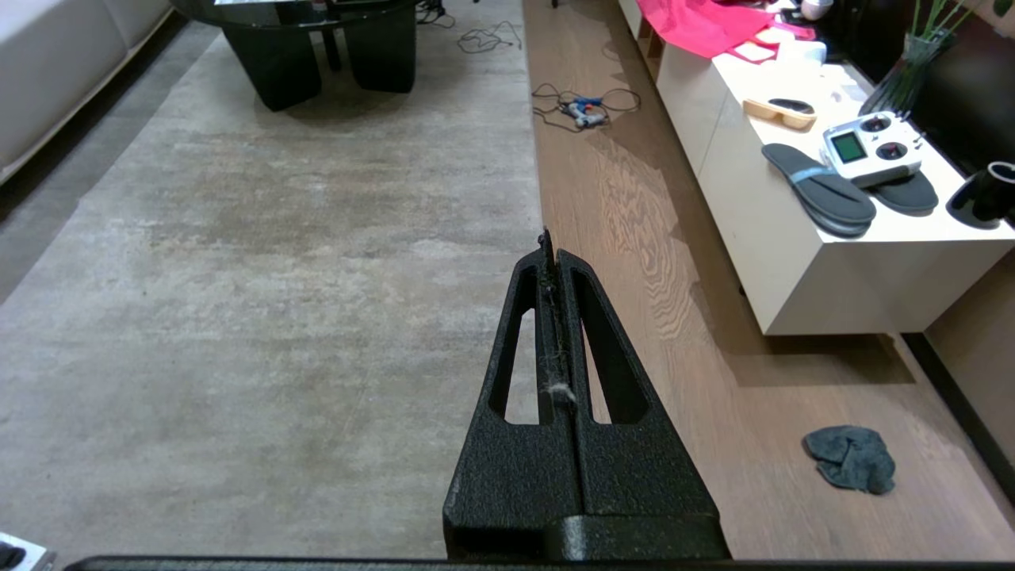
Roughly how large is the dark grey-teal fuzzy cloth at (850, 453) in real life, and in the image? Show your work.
Physical size ≈ 12.4 cm
Edges: (844, 487), (855, 427)
Size in the image = √((855 − 844)² + (487 − 427)²) = 61 px
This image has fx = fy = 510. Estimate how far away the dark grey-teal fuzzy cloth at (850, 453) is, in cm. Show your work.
Distance = focal length × physical size ÷ size in the image = 510 × 12.4 ÷ 61 = 103.7 cm
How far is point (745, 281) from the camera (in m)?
1.22
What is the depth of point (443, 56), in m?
2.20
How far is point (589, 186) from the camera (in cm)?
165.4
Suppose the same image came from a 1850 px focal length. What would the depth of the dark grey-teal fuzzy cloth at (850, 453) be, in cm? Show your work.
Distance = focal length × physical size ÷ size in the image = 1850 × 12.4 ÷ 61 = 376.1 cm
